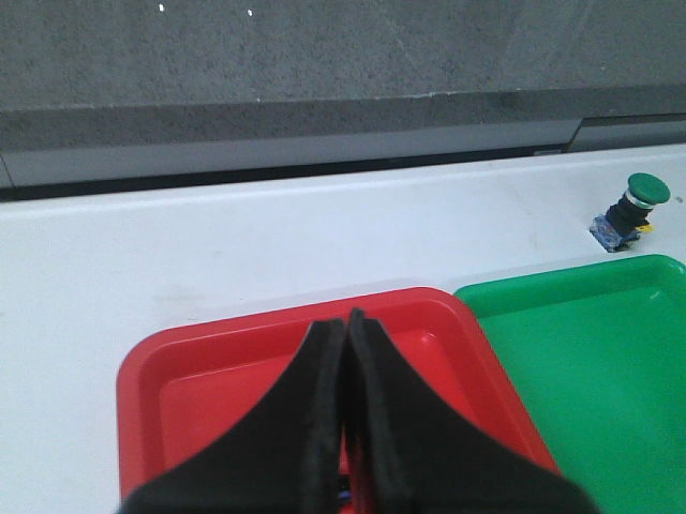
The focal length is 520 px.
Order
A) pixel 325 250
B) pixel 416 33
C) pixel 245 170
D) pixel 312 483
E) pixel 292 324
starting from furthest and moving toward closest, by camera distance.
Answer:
pixel 416 33, pixel 245 170, pixel 325 250, pixel 292 324, pixel 312 483

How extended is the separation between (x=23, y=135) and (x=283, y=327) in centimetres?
25.7

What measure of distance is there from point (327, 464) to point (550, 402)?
0.385m

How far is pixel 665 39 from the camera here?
2.141 feet

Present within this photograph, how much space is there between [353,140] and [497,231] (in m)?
0.171

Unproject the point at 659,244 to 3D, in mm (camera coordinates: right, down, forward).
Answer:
(324, 12, 543)

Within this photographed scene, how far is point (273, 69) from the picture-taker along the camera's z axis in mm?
490

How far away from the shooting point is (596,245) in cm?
53.2

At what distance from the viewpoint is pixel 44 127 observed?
16.49 inches

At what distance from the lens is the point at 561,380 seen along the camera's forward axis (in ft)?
1.381

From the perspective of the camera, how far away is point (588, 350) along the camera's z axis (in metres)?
0.445

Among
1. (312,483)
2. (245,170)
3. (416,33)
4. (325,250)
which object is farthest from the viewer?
(416,33)

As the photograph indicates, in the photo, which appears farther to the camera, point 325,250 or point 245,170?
point 245,170

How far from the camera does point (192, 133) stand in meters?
0.458

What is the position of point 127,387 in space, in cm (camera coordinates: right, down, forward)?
(-14.0, 9.9, 34.2)

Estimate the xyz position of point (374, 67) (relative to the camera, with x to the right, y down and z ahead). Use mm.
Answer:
(30, -162, 516)

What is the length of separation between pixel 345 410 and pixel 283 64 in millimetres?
441

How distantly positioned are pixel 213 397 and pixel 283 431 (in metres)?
0.321

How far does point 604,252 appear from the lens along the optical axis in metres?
0.528

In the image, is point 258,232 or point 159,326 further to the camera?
point 258,232

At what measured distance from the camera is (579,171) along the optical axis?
612 mm

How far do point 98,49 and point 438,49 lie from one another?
33.2cm
